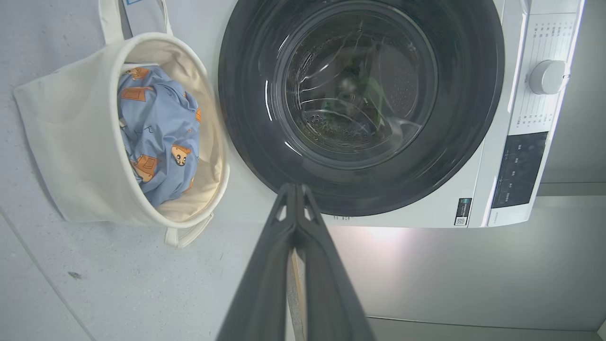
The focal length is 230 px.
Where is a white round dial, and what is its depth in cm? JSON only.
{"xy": [547, 76], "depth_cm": 37.1}
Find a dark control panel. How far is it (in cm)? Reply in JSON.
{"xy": [519, 168], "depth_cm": 45.1}
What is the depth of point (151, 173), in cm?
35.1
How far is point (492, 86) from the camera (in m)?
0.37
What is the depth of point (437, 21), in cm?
36.6
